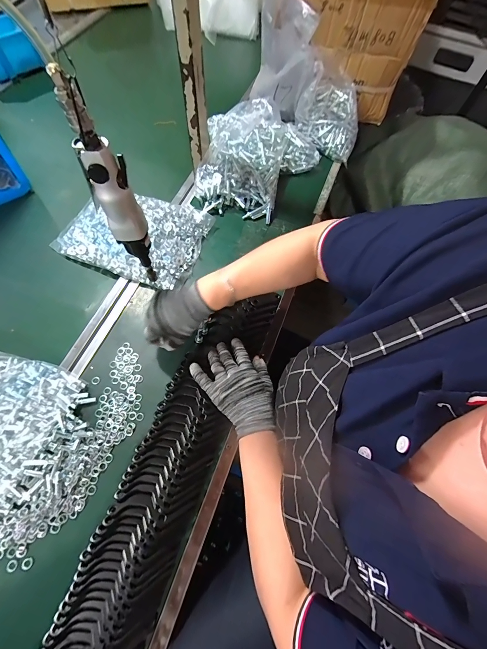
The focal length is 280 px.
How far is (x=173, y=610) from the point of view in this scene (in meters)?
0.37

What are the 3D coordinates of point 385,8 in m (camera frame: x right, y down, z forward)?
(0.292, -0.653, 0.587)

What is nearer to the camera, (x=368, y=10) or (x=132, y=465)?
(x=132, y=465)

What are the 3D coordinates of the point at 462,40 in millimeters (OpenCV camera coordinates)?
(1136, -1479, 1477)

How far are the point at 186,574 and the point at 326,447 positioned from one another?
30.8 centimetres

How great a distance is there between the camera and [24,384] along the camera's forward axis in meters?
0.45

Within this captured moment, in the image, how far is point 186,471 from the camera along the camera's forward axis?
1.345 ft

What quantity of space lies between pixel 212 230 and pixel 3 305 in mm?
423

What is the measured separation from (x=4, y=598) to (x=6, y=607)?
0.034 ft

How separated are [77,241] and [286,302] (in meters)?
0.43

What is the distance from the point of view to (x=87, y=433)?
435 mm

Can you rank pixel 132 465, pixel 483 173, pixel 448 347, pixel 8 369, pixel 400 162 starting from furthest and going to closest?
pixel 400 162, pixel 483 173, pixel 8 369, pixel 132 465, pixel 448 347

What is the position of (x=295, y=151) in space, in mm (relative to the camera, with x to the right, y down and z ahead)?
(124, -416, 681)

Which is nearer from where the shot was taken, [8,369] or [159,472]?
[159,472]

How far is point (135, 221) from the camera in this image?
1.336 ft

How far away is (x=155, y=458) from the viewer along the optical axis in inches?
16.33

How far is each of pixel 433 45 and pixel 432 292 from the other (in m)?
2.02

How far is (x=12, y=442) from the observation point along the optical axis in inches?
16.13

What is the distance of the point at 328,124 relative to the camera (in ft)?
2.29

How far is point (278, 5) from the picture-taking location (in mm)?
609

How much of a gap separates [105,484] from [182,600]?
0.603 feet

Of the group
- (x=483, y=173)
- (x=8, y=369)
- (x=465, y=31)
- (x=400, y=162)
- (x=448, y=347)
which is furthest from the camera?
(x=465, y=31)
